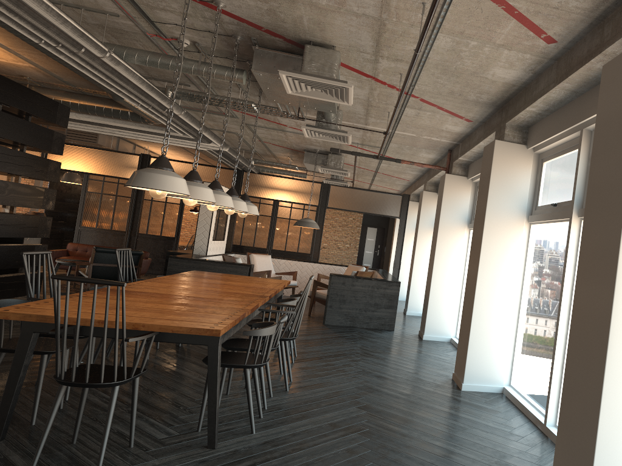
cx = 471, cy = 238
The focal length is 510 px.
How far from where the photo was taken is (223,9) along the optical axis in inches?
158

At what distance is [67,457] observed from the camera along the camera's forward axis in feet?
9.24

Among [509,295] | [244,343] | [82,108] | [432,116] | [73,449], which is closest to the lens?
[73,449]

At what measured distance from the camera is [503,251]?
5401 millimetres

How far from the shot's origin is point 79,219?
39.2 ft

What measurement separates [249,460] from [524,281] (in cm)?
320

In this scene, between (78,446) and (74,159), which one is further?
(74,159)

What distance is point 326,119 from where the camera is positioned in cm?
636

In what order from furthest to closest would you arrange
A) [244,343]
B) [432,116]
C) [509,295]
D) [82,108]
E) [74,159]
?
[74,159], [82,108], [432,116], [509,295], [244,343]

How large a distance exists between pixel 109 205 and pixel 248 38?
1010 cm

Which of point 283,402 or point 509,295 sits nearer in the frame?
point 283,402

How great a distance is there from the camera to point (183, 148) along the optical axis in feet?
39.5

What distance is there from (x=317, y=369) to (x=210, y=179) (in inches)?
322

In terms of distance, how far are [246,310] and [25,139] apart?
16.0 feet

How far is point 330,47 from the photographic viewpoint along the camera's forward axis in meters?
4.54

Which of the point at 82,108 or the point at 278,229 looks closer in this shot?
the point at 82,108

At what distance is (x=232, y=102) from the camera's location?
20.1 feet

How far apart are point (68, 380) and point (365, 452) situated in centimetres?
174

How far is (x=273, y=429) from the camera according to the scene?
3596 millimetres

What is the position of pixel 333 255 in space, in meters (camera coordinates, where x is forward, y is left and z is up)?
(16.92, 4.62, -0.57)

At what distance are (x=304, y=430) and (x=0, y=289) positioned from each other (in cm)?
522

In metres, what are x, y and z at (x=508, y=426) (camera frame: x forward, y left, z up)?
(4.31, -0.32, -1.61)

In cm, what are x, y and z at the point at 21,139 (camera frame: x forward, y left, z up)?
(614, 547, 120)
